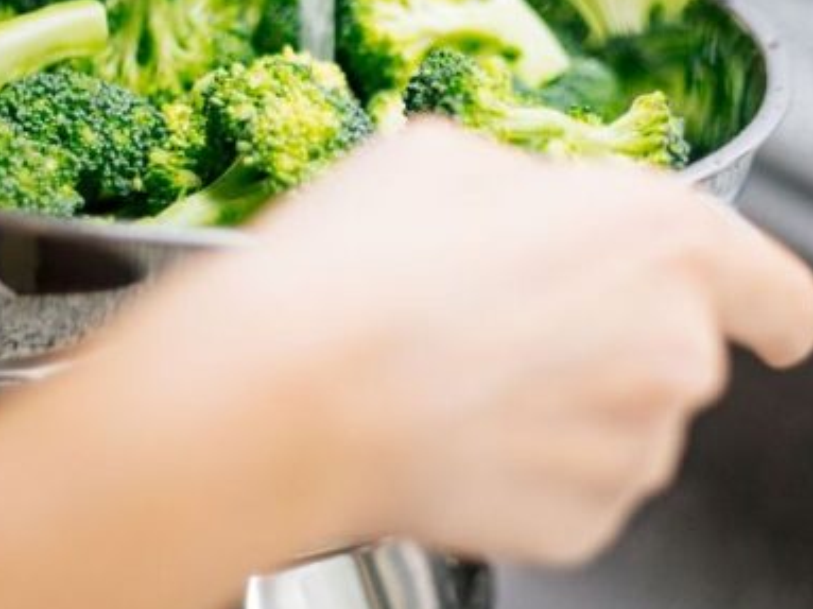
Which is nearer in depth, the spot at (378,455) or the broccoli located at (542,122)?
The spot at (378,455)

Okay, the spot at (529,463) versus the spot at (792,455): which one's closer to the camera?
The spot at (529,463)

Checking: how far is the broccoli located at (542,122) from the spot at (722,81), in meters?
0.060 metres

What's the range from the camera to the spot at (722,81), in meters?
0.832 metres

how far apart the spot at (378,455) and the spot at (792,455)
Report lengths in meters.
0.410 metres

